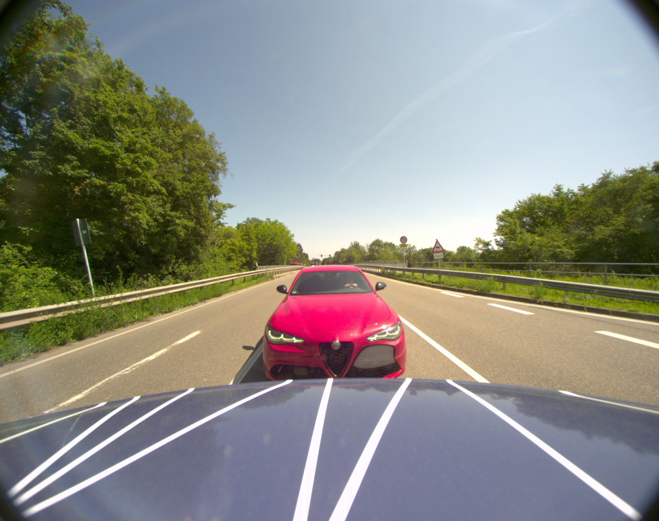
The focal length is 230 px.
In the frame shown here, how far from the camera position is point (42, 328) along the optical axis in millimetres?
4500

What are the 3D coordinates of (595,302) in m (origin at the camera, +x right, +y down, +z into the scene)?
(7.77, 1.16, 6.79)

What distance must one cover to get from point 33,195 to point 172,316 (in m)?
6.14

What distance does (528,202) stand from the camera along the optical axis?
98.7 feet

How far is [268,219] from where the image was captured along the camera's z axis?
7210 centimetres

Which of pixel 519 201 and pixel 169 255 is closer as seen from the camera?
pixel 169 255

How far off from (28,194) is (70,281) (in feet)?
9.85

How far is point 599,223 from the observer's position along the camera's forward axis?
18.3m

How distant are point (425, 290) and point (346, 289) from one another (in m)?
8.97

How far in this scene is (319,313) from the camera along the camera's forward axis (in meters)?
3.23

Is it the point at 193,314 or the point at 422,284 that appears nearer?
the point at 193,314

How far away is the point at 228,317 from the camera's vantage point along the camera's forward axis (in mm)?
7256

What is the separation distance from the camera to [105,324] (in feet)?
17.8

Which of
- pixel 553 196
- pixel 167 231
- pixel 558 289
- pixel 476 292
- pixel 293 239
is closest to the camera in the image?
pixel 558 289

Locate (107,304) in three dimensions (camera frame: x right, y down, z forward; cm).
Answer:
(-520, 96, 540)

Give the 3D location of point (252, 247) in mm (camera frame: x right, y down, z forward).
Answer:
(-19404, -3761, 57198)

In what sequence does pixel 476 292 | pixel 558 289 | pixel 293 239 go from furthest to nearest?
pixel 293 239
pixel 476 292
pixel 558 289

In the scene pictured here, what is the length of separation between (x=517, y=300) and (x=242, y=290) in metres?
13.3

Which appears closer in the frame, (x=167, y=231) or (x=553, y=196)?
(x=167, y=231)

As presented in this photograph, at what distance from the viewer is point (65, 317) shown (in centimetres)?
510

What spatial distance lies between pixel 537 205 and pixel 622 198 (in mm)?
6755

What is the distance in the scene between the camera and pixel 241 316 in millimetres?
7361

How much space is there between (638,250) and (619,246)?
85 centimetres
